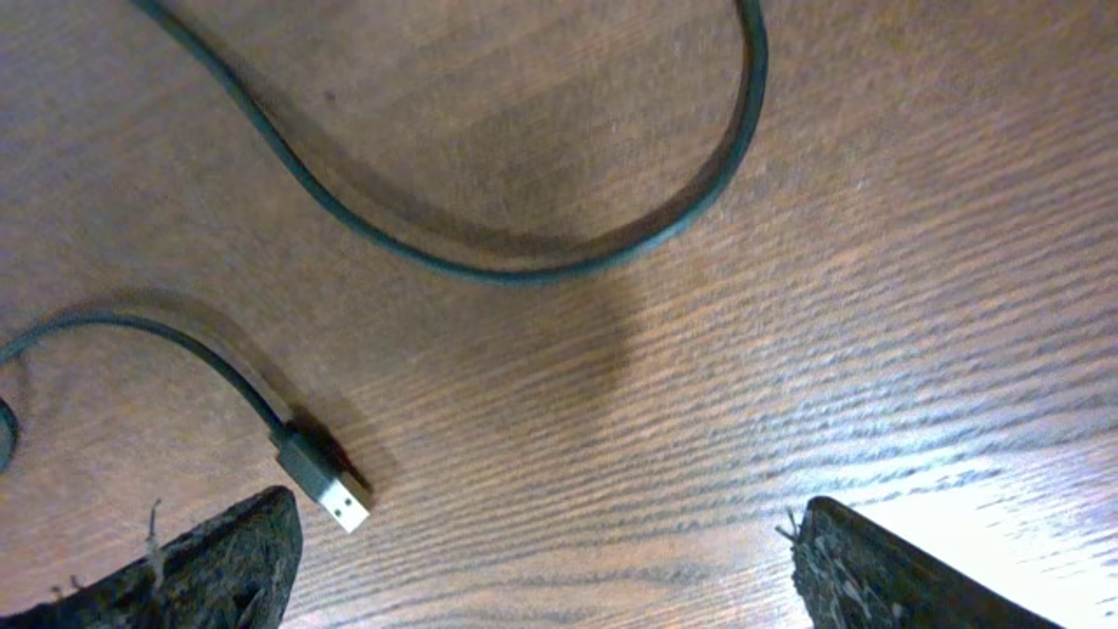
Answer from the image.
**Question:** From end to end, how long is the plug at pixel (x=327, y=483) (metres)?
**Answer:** 0.031 m

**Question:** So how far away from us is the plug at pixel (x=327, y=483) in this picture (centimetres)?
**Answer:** 15.2 cm

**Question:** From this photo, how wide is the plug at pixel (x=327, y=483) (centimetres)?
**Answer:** 1.1 cm

